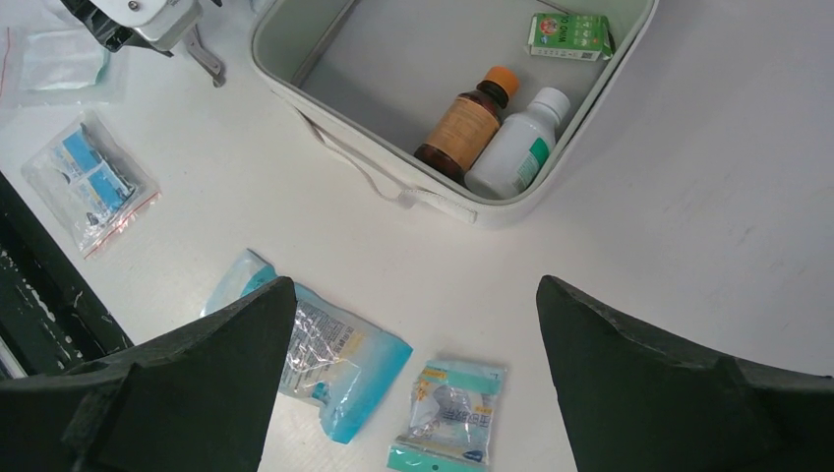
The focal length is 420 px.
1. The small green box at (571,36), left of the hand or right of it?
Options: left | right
right
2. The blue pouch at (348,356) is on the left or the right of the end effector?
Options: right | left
left
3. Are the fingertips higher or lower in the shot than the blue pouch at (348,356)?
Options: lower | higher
higher
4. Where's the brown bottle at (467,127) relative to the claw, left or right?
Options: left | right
right
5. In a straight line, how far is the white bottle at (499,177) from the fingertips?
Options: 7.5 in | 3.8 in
7.5 in
